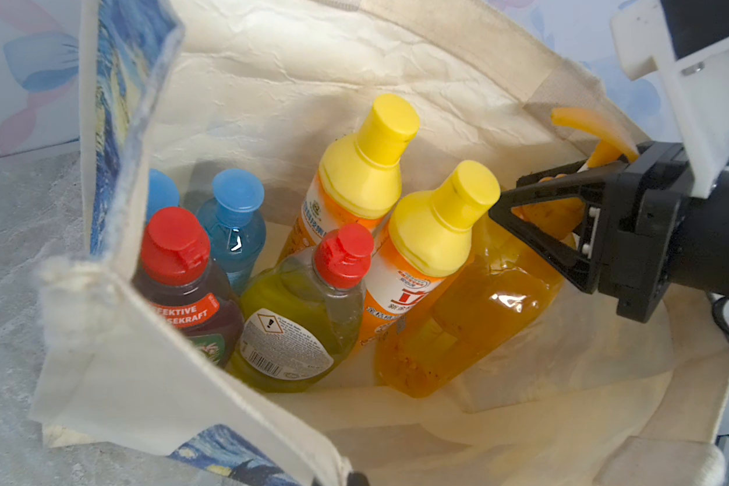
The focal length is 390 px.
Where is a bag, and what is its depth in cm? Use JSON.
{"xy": [367, 19], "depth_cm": 21.3}
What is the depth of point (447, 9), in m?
0.216
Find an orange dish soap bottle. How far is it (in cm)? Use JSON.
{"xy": [506, 286], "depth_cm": 26.2}
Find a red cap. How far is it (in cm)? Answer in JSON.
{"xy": [343, 254], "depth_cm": 20.5}
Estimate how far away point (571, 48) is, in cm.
54.4
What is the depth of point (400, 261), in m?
0.243
